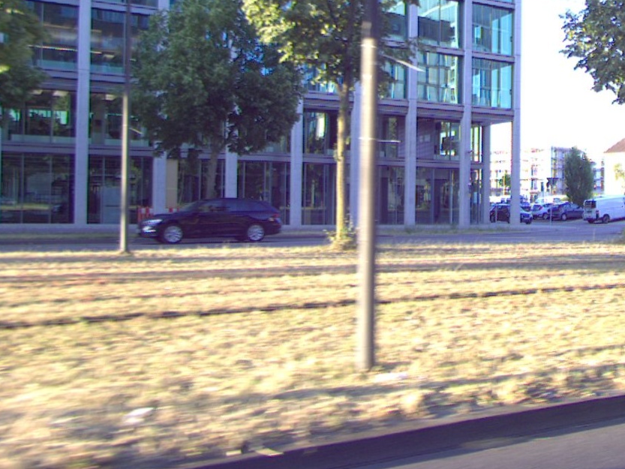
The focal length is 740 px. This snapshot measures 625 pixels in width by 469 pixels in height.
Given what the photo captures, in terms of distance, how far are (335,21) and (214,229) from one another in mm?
8857

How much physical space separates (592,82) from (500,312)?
15.0m

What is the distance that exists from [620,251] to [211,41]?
1764cm

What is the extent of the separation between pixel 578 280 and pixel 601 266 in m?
2.15

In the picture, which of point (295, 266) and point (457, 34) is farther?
point (457, 34)

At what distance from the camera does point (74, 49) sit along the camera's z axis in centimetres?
3736

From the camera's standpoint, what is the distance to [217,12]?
2651 cm

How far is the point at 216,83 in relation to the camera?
94.0ft

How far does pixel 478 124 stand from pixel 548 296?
4449 centimetres

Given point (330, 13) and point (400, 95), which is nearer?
point (330, 13)

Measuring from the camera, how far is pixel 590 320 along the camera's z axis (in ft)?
23.9

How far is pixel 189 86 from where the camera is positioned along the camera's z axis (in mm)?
26282

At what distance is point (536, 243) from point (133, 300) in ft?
40.5

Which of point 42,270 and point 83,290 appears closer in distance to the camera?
point 83,290

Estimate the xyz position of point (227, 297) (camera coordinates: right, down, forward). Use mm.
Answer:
(-961, 699, 8889)

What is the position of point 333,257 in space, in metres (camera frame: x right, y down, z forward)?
(0.43, 0.42, 14.48)

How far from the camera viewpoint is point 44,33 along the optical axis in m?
15.6

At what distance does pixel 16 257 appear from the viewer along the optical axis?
14161mm

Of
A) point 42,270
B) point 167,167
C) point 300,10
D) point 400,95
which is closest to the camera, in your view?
point 42,270

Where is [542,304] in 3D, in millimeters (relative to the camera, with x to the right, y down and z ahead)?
(2715, 797, 8528)

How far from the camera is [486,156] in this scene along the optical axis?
5188 cm

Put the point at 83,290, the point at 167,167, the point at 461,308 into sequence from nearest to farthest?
the point at 461,308, the point at 83,290, the point at 167,167

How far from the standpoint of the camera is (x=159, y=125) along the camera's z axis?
28.9 metres
